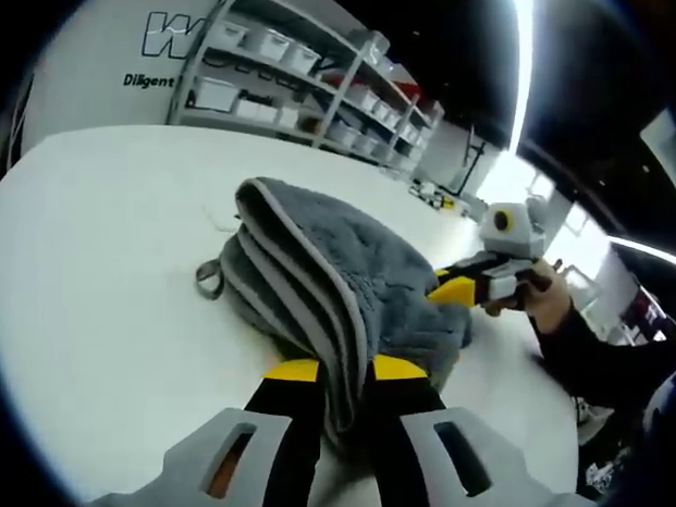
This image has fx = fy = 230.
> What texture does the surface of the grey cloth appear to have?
The surface of the grey cloth appears soft and fluffy.
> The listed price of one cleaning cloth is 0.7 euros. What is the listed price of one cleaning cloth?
The listed price of one cleaning cloth is 0.7 euros.
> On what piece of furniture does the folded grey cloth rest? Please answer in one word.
Table
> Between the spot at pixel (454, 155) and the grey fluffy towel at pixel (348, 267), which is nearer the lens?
The grey fluffy towel at pixel (348, 267).
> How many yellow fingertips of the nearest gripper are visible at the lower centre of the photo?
There are two yellow fingertips visible on the nearest gripper.
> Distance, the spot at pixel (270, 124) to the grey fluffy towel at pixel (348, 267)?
2629mm.
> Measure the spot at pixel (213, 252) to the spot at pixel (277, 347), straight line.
106mm.
